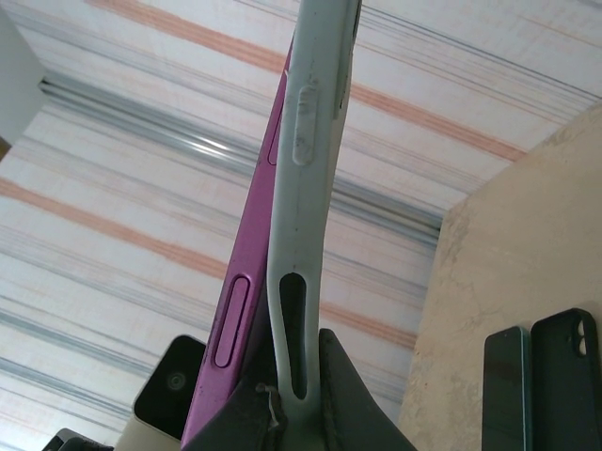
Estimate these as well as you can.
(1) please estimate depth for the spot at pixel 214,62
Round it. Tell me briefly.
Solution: The depth is 0.62 m.
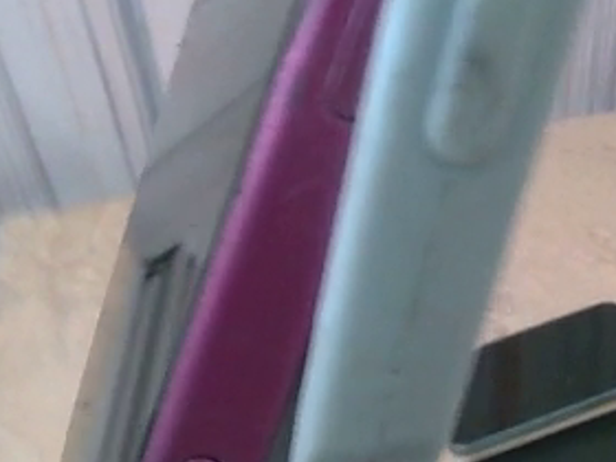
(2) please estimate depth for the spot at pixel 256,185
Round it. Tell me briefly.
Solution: The depth is 0.07 m.
